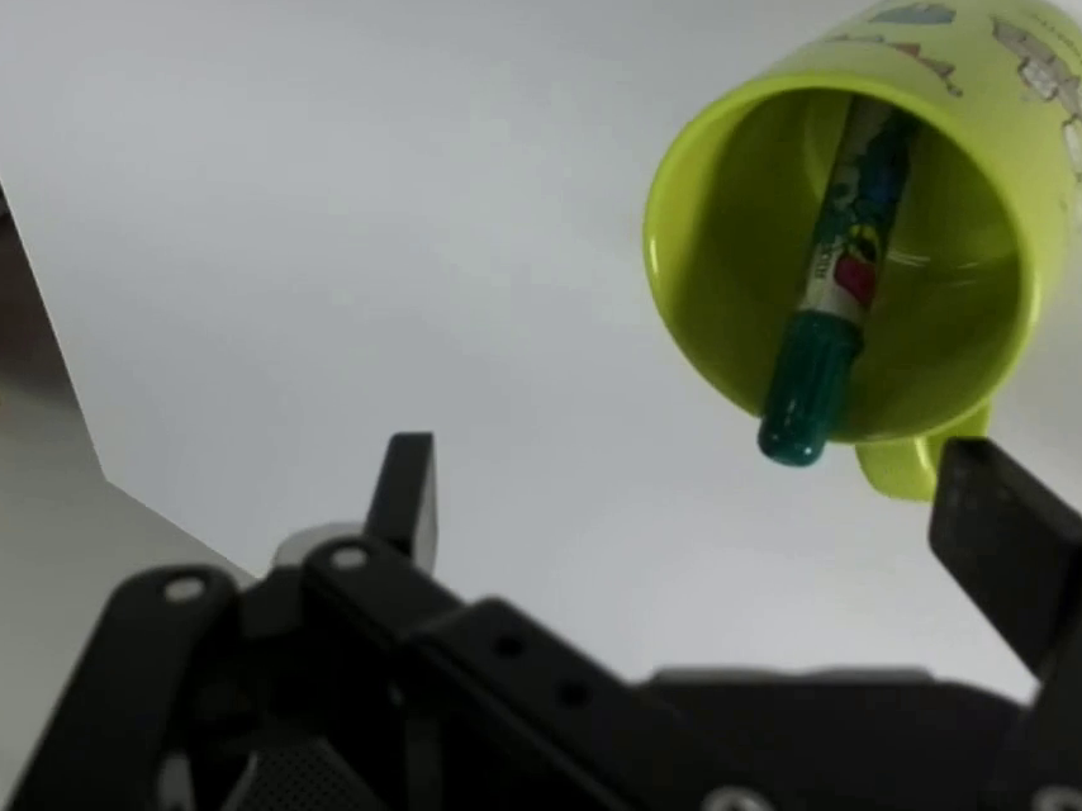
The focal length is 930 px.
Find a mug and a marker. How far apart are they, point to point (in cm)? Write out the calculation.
Mug: pixel (963, 52), depth ~ 19.8 cm
Marker: pixel (822, 340), depth ~ 21.9 cm
Gap in the image plane ~ 6.5 cm
Depth gap = 21.9 - 19.8 = 2.1 cm
Total distance = sqrt(gap in the image plane**2 + depth gap**2) = sqrt(6.5**2 + 2.1**2) = 6.8 cm
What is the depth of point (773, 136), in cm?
26.0
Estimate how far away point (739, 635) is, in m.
0.422
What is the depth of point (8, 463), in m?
1.159
